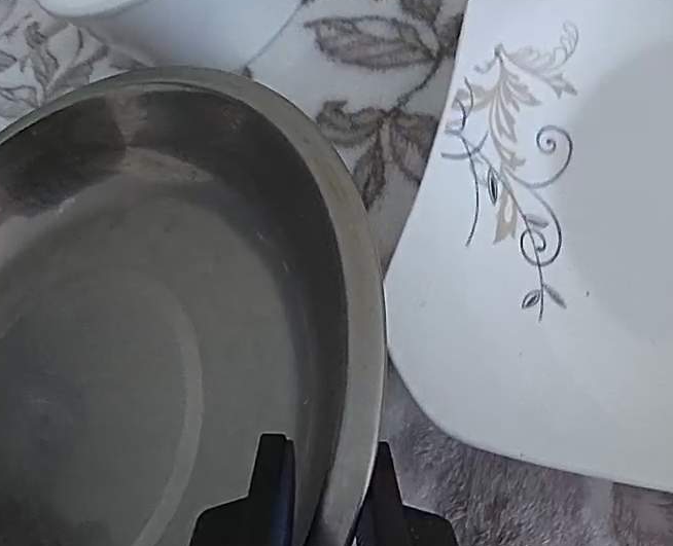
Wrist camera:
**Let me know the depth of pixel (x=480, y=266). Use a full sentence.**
Measured from the camera, pixel (x=480, y=266) is 15.0cm away.

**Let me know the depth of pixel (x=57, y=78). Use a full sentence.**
Measured from the camera, pixel (x=57, y=78) is 31.0cm away.

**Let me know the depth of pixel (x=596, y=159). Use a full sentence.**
Measured from the camera, pixel (x=596, y=159) is 16.3cm away.

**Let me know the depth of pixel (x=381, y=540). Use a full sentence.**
Measured from the camera, pixel (x=381, y=540) is 8.7cm away.

